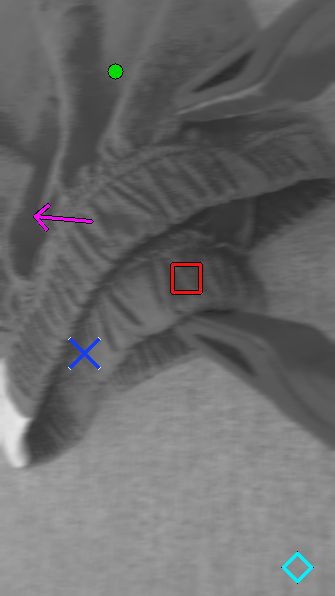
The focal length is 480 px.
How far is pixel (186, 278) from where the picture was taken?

10.6 centimetres.

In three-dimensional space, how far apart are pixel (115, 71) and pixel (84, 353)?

9.9 centimetres.

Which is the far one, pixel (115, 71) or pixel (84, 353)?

Pixel (115, 71).

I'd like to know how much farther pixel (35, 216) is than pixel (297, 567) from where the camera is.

3.1 centimetres.

